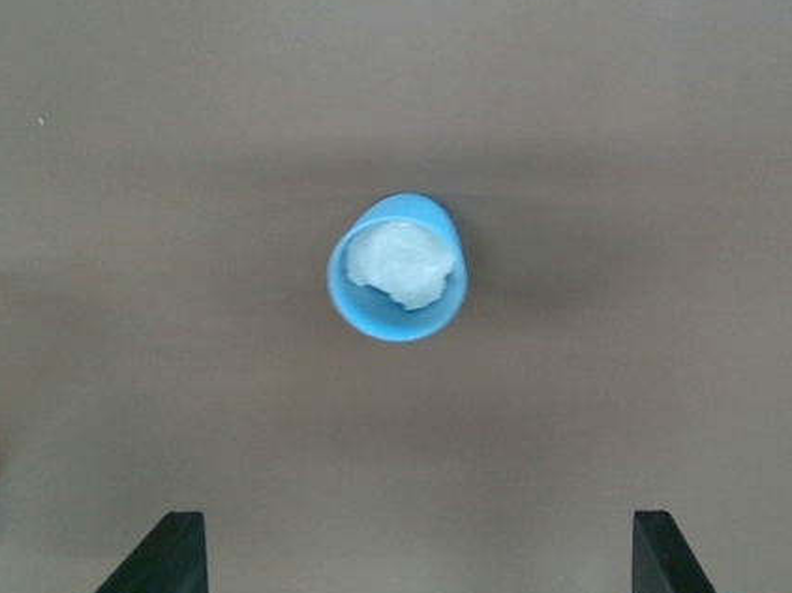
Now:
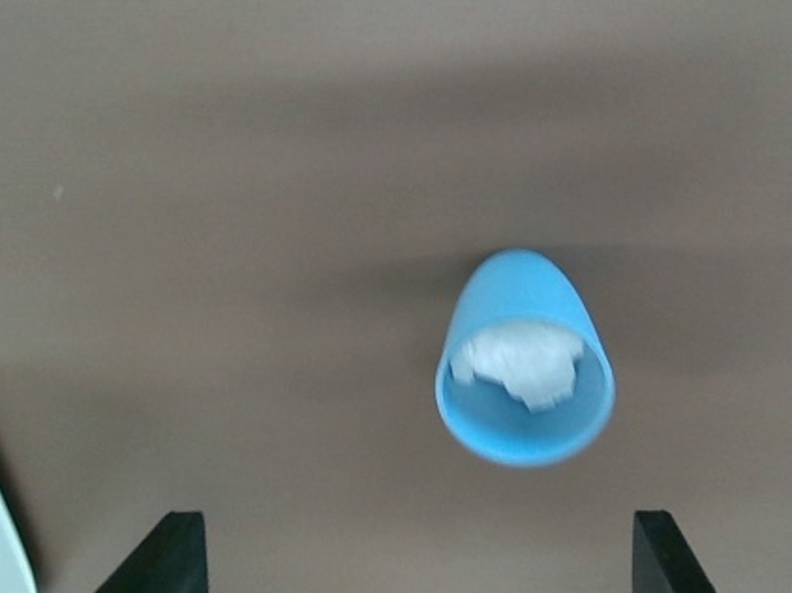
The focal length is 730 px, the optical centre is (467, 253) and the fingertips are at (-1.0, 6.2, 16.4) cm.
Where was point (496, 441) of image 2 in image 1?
[374, 325]
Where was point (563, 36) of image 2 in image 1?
[452, 26]
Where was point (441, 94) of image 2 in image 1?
[357, 64]
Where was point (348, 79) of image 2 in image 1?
[284, 47]
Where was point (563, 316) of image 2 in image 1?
[439, 231]
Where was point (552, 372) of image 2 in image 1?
[428, 284]
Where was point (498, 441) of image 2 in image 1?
[376, 325]
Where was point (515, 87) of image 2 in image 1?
[414, 62]
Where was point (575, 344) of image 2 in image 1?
[447, 263]
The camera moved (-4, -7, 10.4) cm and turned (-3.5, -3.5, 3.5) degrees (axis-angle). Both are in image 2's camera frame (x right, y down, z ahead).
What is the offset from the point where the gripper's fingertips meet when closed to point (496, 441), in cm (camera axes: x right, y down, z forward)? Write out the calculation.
Match in image 1: (374, 325)
Lens distortion: small
Corrected for the turn = (374, 325) rotated by (3.5, 3.5, -3.5) degrees = (422, 284)
Disparity in y = 284 - 441 = -157 px
Pixels from centre = 284 - 253 = 31 px
Depth = (focal length · move down - pixels from centre · move ahead) / disparity = (730 · (-7) - 31 · 10.4) / (-157) = (-5110 - 322.4) / (-157) = -5432.4 / (-157) = 34.6 cm
Right of the camera = (x - centre x) · depth / focal length = (496 - 467) · 34.6 / 730 = 1.4 cm
Down from the camera = (y - centre y) · depth / focal length = (441 - 253) · 34.6 / 730 = 8.9 cm
Offset = (right, down, depth) - fingertips = (1.4, 8.9, 34.6) - (-1.0, 6.2, 16.4) = (2.4, 2.7, 18.2) cm
Would the fingertips close on that exact spot? no
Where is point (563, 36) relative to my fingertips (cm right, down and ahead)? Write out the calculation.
Match in image 1: (452, 26)
Lens distortion: small
Corrected for the turn = (452, 26) rotated by (3.5, 3.5, -3.5) degrees = (481, -24)
Disparity in x = 481 - 563 = -82 px
Pixels from centre = 481 - 467 = 14 px
Depth = (focal length · move right - pixels from centre · move ahead) / disparity = (730 · (-4) - 14 · 10.4) / (-82) = (-2920 - 145.6) / (-82) = -3065.6 / (-82) = 37.4 cm
Right of the camera = (x - centre x) · depth / focal length = (563 - 467) · 37.4 / 730 = 4.9 cm
Down from the camera = (y - centre y) · depth / focal length = (36 - 253) · 37.4 / 730 = -11.1 cm
Offset = (right, down, depth) - fingertips = (4.9, -11.1, 37.4) - (-1.0, 6.2, 16.4) = (5.9, -17.3, 21.0) cm
Would the fingertips close on that exact spot? no
